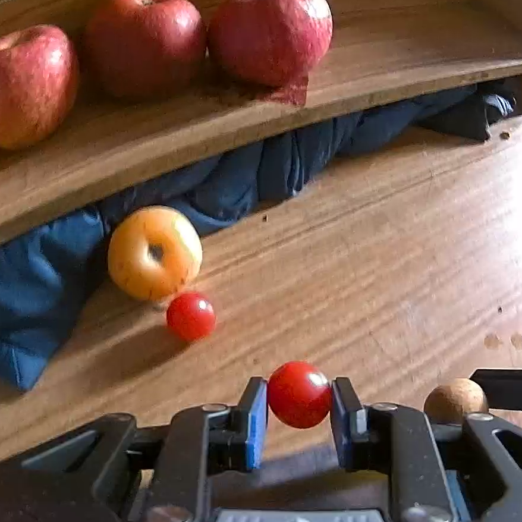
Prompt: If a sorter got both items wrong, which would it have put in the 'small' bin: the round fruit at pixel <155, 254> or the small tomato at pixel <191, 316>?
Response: The round fruit.

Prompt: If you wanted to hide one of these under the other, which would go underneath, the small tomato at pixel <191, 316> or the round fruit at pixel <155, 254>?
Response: The small tomato.

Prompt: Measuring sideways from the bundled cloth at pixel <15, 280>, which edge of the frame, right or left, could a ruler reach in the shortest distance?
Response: Left.

